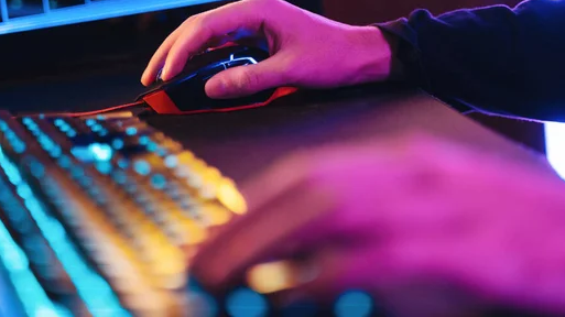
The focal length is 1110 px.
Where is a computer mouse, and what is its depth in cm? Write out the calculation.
Location: (198, 76)
Edges: (137, 99), (295, 88)
Apparent span = sqrt((295 - 137)^2 + (99 - 88)^2) = 158 px
True span ≈ 12.0 cm
Distance = focal length * true span / apparent span = 1110 * 12.0 / 158 = 84.3 cm
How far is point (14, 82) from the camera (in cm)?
105.1
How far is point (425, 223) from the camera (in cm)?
54.6
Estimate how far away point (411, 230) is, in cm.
54.3
